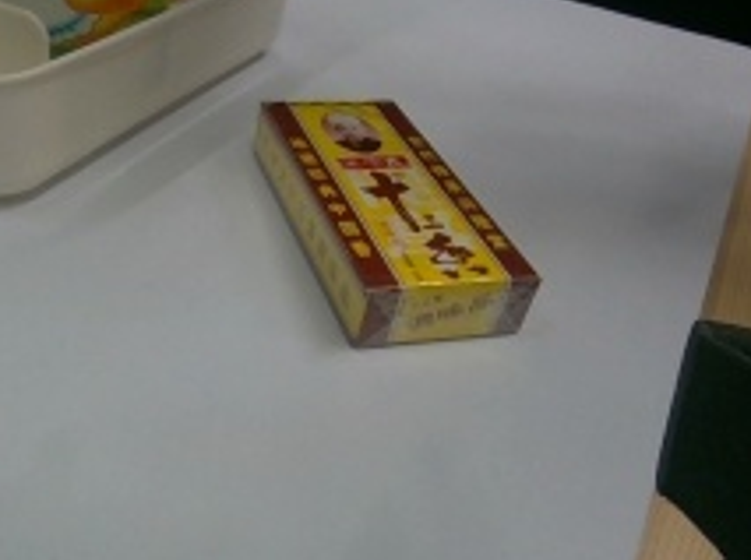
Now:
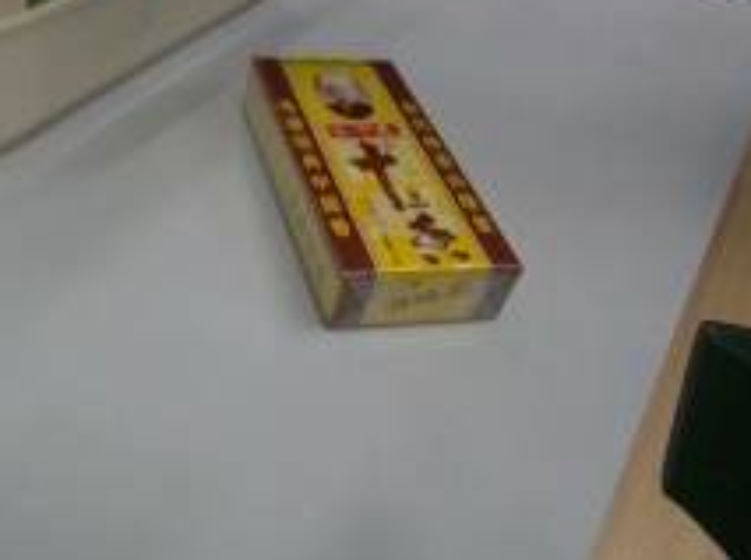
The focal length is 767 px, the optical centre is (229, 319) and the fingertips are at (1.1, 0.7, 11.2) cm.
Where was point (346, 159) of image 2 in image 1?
[360, 188]
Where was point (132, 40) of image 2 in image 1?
[146, 91]
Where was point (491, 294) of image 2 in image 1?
[512, 307]
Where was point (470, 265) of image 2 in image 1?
[489, 279]
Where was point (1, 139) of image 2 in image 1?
[27, 185]
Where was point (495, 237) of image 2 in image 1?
[511, 253]
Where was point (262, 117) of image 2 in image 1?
[275, 156]
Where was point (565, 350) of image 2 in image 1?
[589, 360]
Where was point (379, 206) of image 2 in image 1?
[396, 228]
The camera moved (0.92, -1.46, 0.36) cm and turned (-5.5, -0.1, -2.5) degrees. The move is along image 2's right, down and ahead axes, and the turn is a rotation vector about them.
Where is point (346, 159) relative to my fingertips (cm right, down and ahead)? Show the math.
In image 1: (360, 188)
Lens distortion: small
With the camera's turn undone = (360, 188) rotated by (5.5, 0.1, 2.5) degrees = (371, 117)
Shift in y = 117 - 159 = -42 px
Pixels from centre = 117 - 319 = -202 px
Depth = (focal length * move down - pixels from centre * move ahead) / shift = (767 * (-1.46) - (-202) * 0.36) / (-42) = (-1119.82 - (-72.72)) / (-42) = -1047.1 / (-42) = 24.9 cm
Right of the camera = (x - centre x) * depth / focal length = (346 - 229) * 24.9 / 767 = 3.8 cm
Down from the camera = (y - centre y) * depth / focal length = (159 - 319) * 24.9 / 767 = -5.2 cm
Offset = (right, down, depth) - fingertips = (3.8, -5.2, 24.9) - (1.1, 0.7, 11.2) = (2.7, -5.9, 13.7) cm
Between the fingers? no
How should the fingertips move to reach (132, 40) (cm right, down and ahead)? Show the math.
In image 1: (146, 91)
Lens distortion: small
With the camera's turn undone = (146, 91) rotated by (5.5, 0.1, 2.5) degrees = (157, 5)
Shift in y = 5 - 40 = -35 px
Pixels from centre = 5 - 319 = -314 px
Depth = (focal length * move down - pixels from centre * move ahead) / shift = (767 * (-1.46) - (-314) * 0.36) / (-35) = (-1119.82 - (-113.04)) / (-35) = -1006.78 / (-35) = 28.8 cm
Right of the camera = (x - centre x) * depth / focal length = (132 - 229) * 28.8 / 767 = -3.6 cm
Down from the camera = (y - centre y) * depth / focal length = (40 - 319) * 28.8 / 767 = -10.5 cm
Offset = (right, down, depth) - fingertips = (-3.6, -10.5, 28.8) - (1.1, 0.7, 11.2) = (-4.7, -11.2, 17.6) cm
Between the fingers? no
